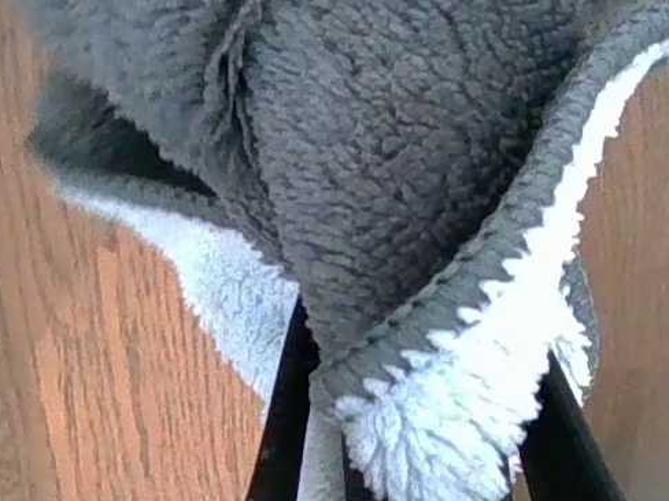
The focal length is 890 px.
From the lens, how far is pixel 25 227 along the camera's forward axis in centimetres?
47.0

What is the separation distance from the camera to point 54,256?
0.477 metres

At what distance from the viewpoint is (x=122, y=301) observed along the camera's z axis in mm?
491

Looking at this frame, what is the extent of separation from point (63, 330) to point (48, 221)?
0.063 m

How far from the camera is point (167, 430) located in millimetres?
522

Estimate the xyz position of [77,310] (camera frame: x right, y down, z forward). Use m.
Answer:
(-0.142, 0.034, 0.490)

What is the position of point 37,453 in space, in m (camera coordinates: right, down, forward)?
(-0.175, 0.120, 0.516)

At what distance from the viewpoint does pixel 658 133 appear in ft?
1.616

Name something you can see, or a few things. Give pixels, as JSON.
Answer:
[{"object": "cloth", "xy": [358, 85]}]

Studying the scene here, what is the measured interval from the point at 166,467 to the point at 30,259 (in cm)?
14.9

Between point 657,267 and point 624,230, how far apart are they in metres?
0.033

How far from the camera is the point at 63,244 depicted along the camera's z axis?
0.476 meters

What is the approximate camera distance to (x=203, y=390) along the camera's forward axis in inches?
20.31

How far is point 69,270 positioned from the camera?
0.481 metres
